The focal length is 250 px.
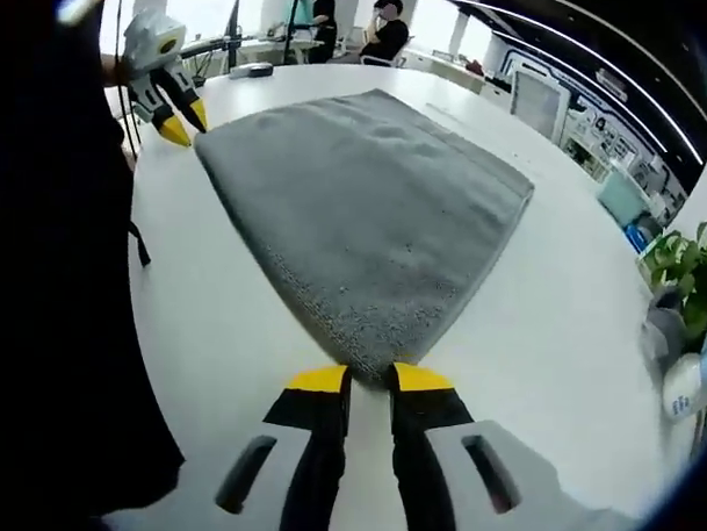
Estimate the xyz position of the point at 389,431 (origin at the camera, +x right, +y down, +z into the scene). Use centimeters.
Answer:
(1.8, 8.7, 10.6)

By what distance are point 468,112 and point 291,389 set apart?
0.680m

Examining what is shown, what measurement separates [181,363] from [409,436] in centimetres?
12.5

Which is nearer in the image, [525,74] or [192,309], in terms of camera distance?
[192,309]

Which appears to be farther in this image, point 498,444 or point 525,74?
point 525,74

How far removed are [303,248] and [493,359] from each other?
5.86 inches

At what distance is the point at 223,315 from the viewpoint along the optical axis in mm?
130

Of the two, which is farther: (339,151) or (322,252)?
(339,151)

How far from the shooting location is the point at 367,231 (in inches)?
7.01

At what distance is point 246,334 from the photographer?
0.414ft

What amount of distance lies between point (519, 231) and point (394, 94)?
1.391ft

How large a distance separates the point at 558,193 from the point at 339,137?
0.403m

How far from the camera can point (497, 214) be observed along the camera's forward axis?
0.221 meters

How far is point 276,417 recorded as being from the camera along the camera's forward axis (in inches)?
2.57

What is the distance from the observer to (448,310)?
15.0 cm

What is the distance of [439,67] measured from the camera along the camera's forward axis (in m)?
2.264

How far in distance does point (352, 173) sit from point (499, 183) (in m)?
0.199

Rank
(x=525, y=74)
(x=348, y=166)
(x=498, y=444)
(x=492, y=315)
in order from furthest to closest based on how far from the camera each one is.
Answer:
(x=525, y=74), (x=348, y=166), (x=492, y=315), (x=498, y=444)

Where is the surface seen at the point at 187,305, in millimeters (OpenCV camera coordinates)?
(-105, 26, 128)

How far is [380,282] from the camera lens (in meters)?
0.155

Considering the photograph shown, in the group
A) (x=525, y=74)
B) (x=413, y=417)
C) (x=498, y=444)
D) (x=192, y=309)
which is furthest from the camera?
(x=525, y=74)

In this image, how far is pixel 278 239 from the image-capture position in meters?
0.164

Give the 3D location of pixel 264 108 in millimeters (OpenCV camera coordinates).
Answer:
(-143, -242, 308)
